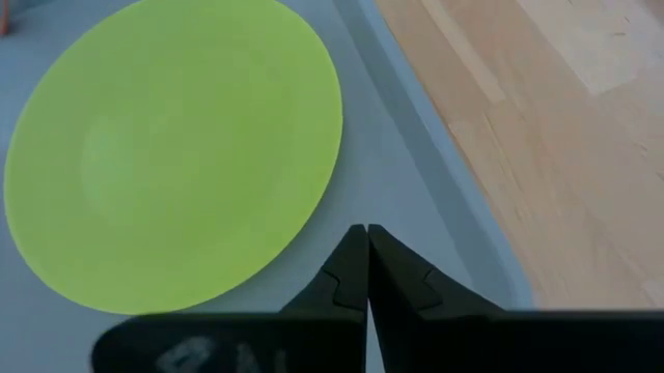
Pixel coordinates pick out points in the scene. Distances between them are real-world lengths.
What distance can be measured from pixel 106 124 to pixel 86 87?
0.127 feet

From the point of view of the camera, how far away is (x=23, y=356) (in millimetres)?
214

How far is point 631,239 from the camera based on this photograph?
0.186 m

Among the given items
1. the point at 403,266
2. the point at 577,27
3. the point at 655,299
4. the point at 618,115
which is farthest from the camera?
the point at 577,27

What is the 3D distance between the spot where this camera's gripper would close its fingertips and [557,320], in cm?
7.6

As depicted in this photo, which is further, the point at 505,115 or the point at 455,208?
the point at 505,115

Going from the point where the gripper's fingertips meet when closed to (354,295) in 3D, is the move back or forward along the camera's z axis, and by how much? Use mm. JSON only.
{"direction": "back", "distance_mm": 46}

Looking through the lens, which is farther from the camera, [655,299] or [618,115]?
[618,115]

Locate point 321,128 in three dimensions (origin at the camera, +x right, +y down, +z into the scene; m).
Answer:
(-0.006, -0.038, 0.217)

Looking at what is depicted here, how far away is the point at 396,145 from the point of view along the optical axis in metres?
0.223

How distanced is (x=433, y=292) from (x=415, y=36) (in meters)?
0.234

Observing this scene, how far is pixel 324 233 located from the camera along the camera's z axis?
21.1 centimetres

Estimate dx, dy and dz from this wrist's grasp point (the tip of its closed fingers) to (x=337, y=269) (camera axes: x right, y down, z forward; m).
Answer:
(-0.009, -0.001, -0.037)

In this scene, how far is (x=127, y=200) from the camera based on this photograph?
0.232 m

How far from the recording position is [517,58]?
23.3 cm

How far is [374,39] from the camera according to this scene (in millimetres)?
242

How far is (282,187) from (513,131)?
0.501 feet

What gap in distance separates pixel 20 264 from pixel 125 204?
8.9 centimetres

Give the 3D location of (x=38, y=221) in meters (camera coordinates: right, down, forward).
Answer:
(-0.199, 0.023, 0.228)

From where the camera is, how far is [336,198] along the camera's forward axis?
0.217 m

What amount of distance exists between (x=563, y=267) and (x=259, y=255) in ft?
0.565

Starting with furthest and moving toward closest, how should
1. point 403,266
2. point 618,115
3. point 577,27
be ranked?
point 577,27 > point 618,115 > point 403,266

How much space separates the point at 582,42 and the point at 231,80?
24.9 centimetres

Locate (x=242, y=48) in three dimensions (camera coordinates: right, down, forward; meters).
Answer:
(-0.067, -0.106, 0.254)

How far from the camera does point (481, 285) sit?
0.609ft

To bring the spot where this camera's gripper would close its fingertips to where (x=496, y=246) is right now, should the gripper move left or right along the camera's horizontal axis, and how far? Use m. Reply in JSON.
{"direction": "right", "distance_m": 0.079}
